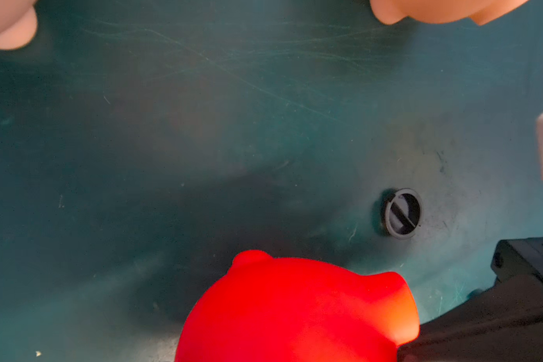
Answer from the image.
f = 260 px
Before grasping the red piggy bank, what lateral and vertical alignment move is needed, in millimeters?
right 2; up 17
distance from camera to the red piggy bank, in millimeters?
82
